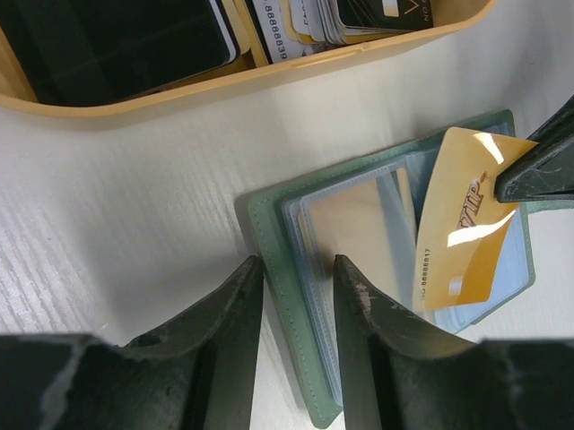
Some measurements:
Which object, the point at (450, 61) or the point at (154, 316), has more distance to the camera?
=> The point at (450, 61)
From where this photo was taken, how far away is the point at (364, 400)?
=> 3 in
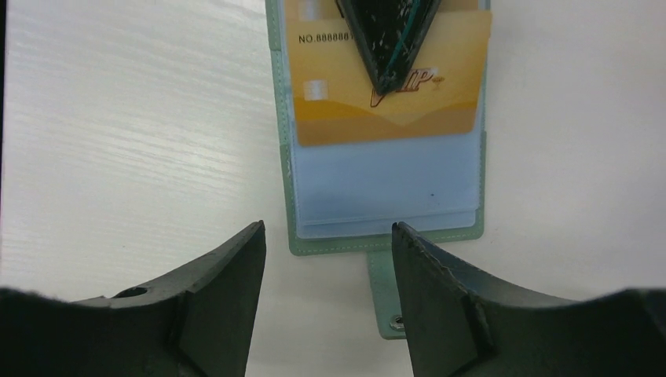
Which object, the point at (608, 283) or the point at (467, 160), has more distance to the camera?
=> The point at (608, 283)
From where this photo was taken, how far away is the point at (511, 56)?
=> 7 in
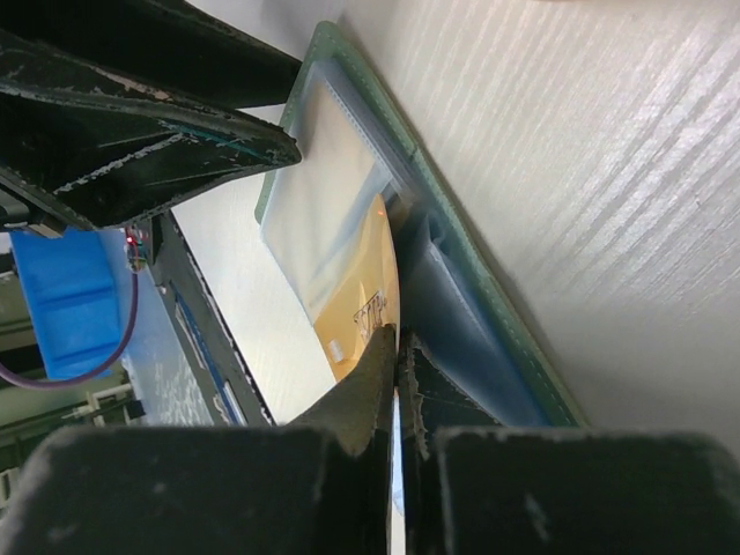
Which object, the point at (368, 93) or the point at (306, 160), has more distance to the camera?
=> The point at (306, 160)
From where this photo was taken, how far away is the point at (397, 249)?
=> 6 in
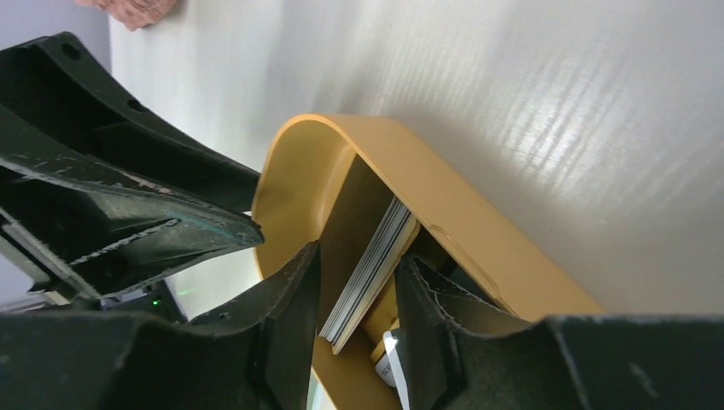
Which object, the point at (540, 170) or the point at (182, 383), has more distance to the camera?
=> The point at (540, 170)
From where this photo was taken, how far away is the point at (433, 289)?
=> 4 in
